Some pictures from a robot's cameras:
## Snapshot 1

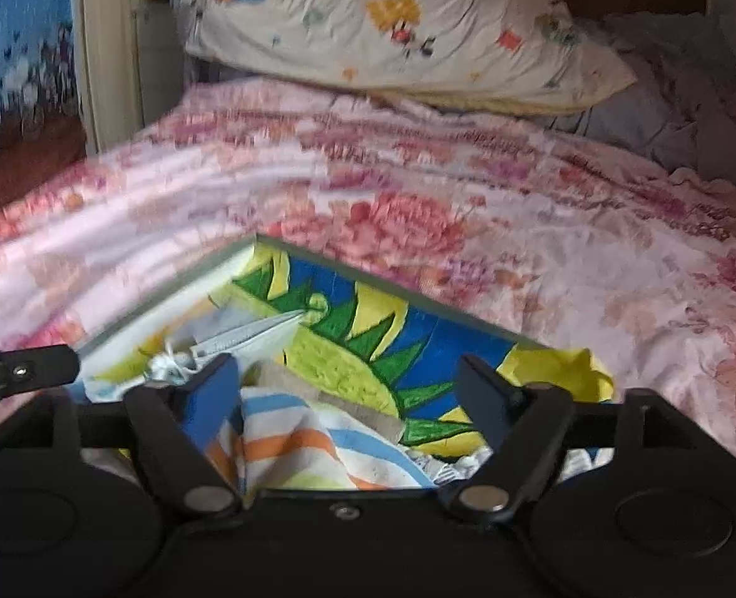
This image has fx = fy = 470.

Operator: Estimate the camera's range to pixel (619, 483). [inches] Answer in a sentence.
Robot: I'd estimate 2.3 inches.
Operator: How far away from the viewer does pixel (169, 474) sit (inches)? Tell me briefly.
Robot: Close to 2.5 inches.
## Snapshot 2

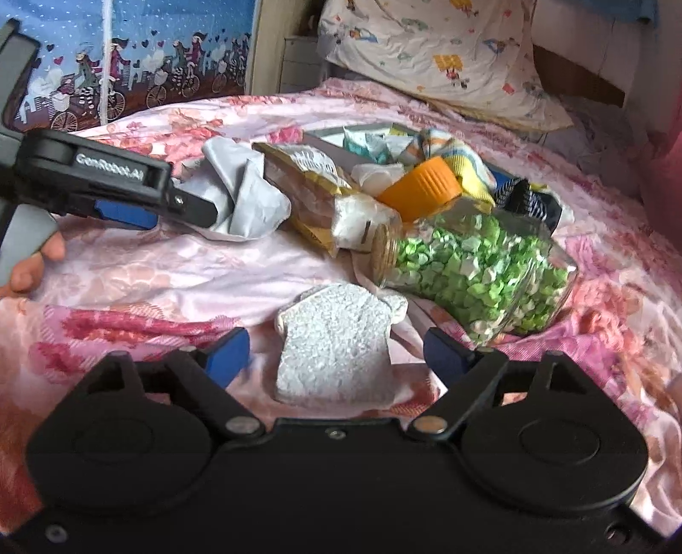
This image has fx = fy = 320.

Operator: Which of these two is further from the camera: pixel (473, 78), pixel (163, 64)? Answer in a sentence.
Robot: Pixel (473, 78) sits farther back.
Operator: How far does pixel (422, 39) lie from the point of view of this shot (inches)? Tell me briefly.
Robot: Around 45.6 inches.
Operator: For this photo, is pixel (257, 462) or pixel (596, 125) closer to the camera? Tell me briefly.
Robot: Pixel (257, 462), I think.
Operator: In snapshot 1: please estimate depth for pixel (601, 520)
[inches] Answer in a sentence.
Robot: That's 2.1 inches.
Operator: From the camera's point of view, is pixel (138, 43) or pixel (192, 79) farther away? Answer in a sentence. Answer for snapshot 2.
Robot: I think pixel (192, 79).
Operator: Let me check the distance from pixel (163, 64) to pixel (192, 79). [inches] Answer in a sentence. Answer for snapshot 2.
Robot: They're about 8.0 inches apart.
